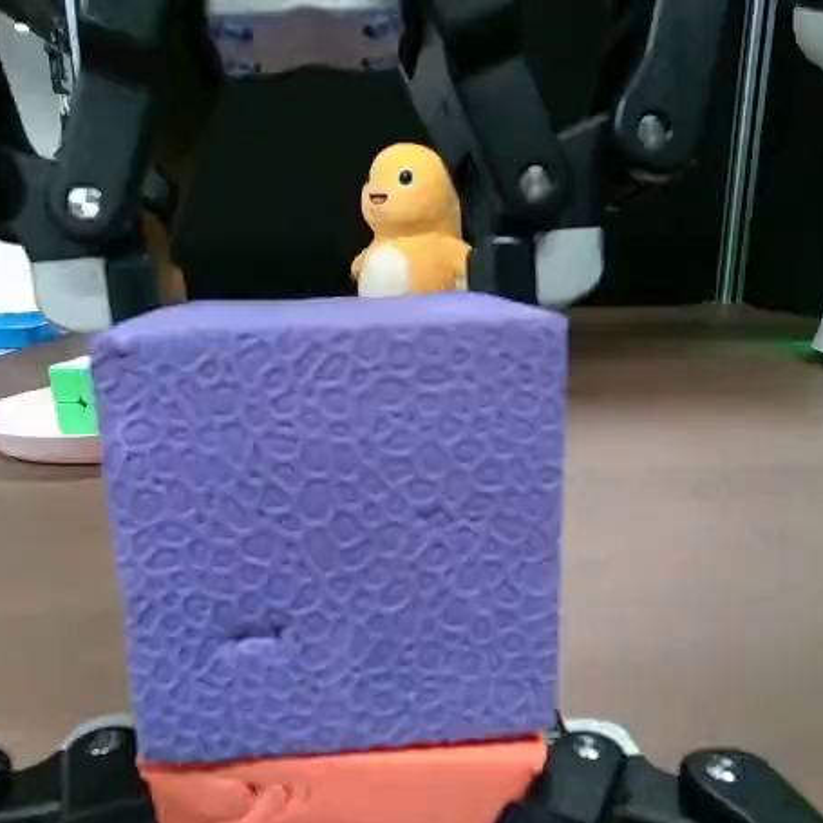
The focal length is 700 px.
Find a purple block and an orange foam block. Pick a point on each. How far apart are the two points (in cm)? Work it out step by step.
Purple block: at (335, 469), depth ≈ 8.5 cm
Orange foam block: at (420, 805), depth ≈ 9.8 cm
Offset in the image plane ≈ 4.9 cm
Depth offset = 9.8 - 8.5 = 1.3 cm
Distance = √(offset in the image plane² + depth offset²) = √(4.9² + 1.3²) = 5.1 cm
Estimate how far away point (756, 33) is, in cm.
118.8
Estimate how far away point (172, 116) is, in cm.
12.2
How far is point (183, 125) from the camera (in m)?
0.130
